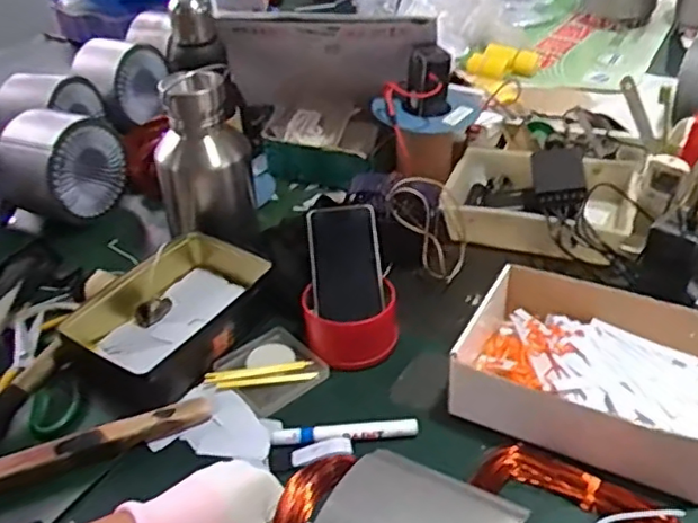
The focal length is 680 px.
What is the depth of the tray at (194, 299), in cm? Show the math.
Opposite edges: (58, 331), (270, 263)
Physical size across the line of sight: about 26.2 cm
Size in pixels = sqrt((270 - 58)^2 + (331 - 263)^2) = 223 px
Distance from the camera = focal length * physical size / size in pixels = 680 * 26.2 / 223 = 79.9 cm
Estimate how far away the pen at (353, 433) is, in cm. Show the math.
Opposite edges: (270, 438), (419, 426)
Physical size across the line of sight: about 14.8 cm
Size in pixels = sqrt((419 - 270)^2 + (438 - 426)^2) = 149 px
Distance from the camera = focal length * physical size / size in pixels = 680 * 14.8 / 149 = 67.5 cm
